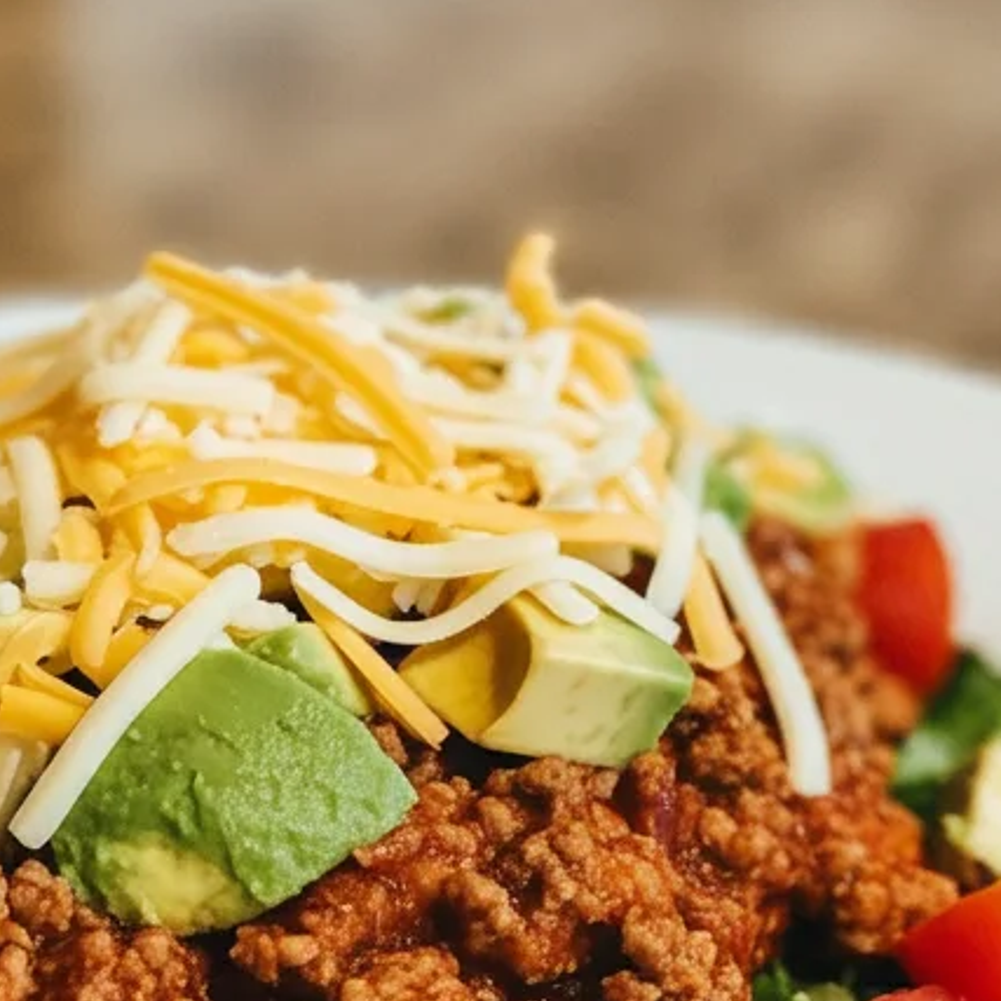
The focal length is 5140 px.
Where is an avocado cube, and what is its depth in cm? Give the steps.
Location: (226, 795)
Edges: (64, 868), (371, 739)
Apparent size = sqrt((371 - 64)**2 + (868 - 739)**2) = 333 px
Physical size ~ 3.7 cm
Distance = focal length * physical size / apparent size = 5140 * 3.7 / 333 = 57.1 cm
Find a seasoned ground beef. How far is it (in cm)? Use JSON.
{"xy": [376, 936], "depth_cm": 57.3}
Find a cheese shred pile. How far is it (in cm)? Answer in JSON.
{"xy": [294, 500], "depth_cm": 58.5}
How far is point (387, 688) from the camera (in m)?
0.578
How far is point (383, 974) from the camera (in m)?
0.565
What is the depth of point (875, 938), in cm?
60.1
